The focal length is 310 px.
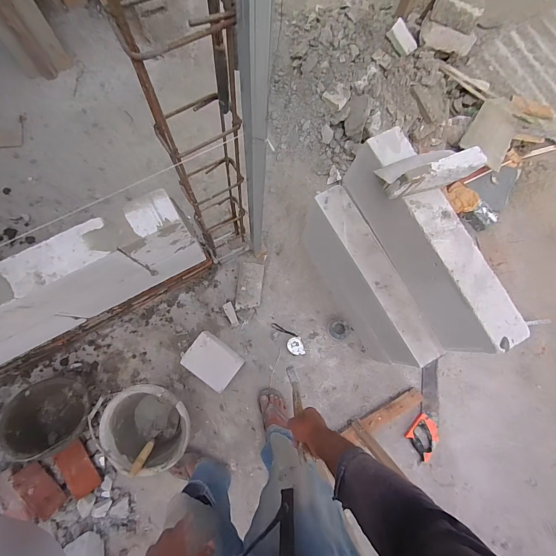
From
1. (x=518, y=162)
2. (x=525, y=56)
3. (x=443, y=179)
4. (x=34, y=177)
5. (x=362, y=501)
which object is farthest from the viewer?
(x=525, y=56)

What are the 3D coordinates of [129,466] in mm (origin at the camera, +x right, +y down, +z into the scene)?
(-488, 619, 974)

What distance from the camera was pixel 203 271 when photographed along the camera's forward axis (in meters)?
1.259

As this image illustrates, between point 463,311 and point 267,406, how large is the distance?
777 mm

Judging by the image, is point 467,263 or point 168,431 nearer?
point 467,263

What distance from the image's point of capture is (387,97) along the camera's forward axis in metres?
1.279

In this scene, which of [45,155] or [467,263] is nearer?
[467,263]

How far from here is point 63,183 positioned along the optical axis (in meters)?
1.346

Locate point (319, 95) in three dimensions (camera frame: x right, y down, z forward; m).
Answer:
(0.177, -0.789, 1.352)

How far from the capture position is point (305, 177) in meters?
1.437

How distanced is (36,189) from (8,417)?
0.939 metres

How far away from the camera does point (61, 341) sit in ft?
3.691

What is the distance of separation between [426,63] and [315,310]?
1.078m

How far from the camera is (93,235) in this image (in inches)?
28.01

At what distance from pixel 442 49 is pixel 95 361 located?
196.9 centimetres

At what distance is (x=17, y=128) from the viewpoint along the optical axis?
136.3 centimetres

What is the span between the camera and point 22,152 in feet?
4.418

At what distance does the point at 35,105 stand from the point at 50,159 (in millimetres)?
273

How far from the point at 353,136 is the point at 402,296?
2.655ft

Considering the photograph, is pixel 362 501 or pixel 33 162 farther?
pixel 33 162

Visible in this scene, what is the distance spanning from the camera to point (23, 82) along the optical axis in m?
1.386

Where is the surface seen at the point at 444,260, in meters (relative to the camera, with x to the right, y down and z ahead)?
(0.397, -0.041, 0.747)

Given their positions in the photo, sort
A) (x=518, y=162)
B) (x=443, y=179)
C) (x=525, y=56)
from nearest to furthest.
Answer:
(x=443, y=179) → (x=518, y=162) → (x=525, y=56)
